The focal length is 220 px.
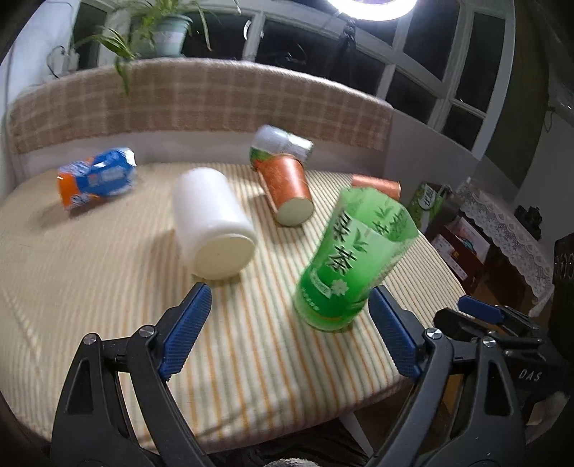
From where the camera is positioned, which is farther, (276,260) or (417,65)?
(417,65)

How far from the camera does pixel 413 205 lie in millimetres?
741

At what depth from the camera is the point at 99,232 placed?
200mm

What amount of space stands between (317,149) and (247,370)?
0.45 metres

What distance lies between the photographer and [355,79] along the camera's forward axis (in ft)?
3.70

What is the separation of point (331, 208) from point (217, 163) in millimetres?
229

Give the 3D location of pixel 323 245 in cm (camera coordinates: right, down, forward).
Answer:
(2.6, 1.3, 15.9)

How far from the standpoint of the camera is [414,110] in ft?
4.57

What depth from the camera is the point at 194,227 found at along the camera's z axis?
0.553ft

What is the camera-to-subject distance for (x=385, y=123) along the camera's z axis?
472 mm

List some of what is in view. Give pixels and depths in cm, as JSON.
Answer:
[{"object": "striped tablecloth", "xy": [251, 341], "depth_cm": 16.7}, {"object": "plaid cushion", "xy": [197, 97], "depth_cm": 31.6}, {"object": "silver can", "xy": [280, 143], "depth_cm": 35.6}, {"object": "white cup", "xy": [213, 222], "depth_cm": 16.9}, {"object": "orange paper cup", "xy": [289, 188], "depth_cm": 27.2}, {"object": "green cut-bottle cup", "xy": [353, 258], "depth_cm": 13.9}]

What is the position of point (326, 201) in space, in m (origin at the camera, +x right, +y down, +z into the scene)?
(0.068, -0.046, 0.380)

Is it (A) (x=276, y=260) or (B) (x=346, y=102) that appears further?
(B) (x=346, y=102)

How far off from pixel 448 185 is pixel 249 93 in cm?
84.5

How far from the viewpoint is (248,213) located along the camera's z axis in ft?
0.99

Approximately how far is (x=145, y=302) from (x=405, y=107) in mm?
1876

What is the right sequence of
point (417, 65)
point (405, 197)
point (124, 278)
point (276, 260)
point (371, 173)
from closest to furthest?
point (124, 278)
point (276, 260)
point (371, 173)
point (405, 197)
point (417, 65)

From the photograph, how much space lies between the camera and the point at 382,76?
3.740 feet
